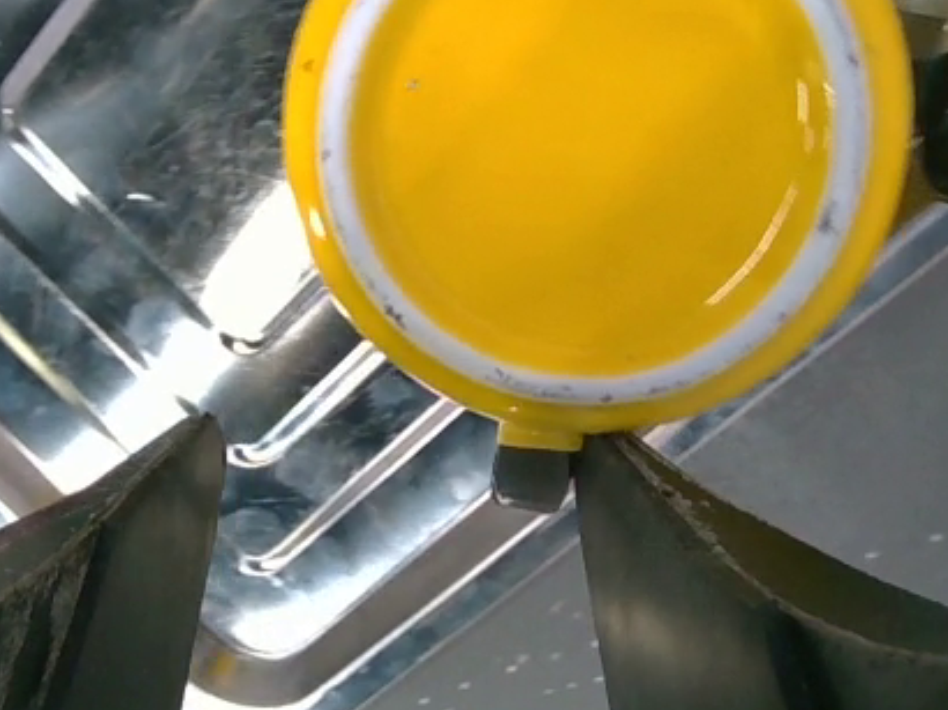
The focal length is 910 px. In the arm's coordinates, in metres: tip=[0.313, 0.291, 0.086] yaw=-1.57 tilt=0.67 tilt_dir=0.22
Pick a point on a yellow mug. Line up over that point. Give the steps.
Yellow mug: pixel (597, 107)
Going straight down, the gripper lands at: (451, 333)
Offset right in the image: about 0.029 m
Offset up in the image: about 0.053 m
Image right, in the arm's axes = (cos(yaw), sin(yaw)) = (cos(-1.57), sin(-1.57)) = (0.001, -1.000)
Image up, in the arm's axes = (-sin(yaw), cos(yaw)) = (1.000, 0.001)
Move = offset right * image right + offset up * image up = 0.029 * (0.001, -1.000) + 0.053 * (1.000, 0.001) = (0.053, -0.029) m
Goal = tip + move = (0.313, 0.291) + (0.053, -0.029) = (0.366, 0.262) m
Length of the move = sqrt(0.053^2 + (-0.029)^2) = 0.060 m
Lined up to begin with (within 0.02 m)? 0.060 >= 0.02, so no
